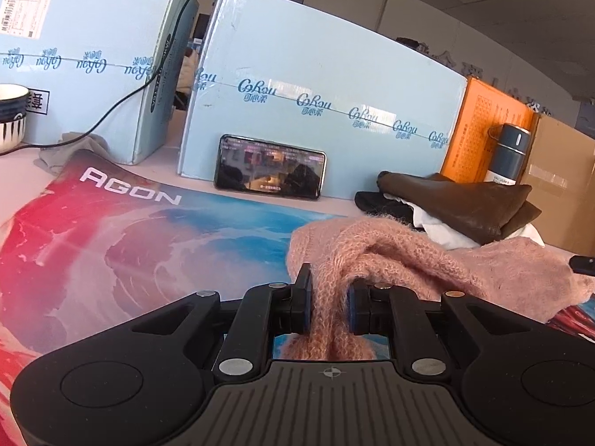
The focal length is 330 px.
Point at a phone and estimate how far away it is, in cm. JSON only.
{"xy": [252, 166], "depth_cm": 45.0}
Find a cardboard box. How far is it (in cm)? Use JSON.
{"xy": [569, 170], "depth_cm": 63.2}
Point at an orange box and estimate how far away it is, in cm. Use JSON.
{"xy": [485, 108], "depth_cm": 62.2}
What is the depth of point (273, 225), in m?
0.37
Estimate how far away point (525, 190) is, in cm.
52.3
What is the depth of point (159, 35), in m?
0.36
